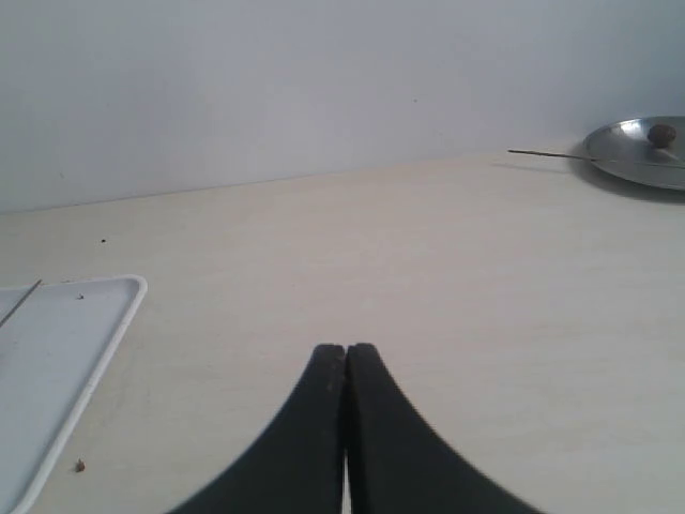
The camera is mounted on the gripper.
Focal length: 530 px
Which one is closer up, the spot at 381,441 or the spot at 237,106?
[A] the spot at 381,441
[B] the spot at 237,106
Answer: A
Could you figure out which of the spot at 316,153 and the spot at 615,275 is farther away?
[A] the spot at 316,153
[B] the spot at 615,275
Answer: A
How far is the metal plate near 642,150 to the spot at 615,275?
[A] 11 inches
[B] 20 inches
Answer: A
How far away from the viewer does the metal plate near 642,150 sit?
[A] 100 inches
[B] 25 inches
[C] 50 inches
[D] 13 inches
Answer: B
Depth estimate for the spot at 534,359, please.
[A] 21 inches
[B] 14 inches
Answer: B
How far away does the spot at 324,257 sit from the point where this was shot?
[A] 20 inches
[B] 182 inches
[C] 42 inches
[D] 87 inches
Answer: A
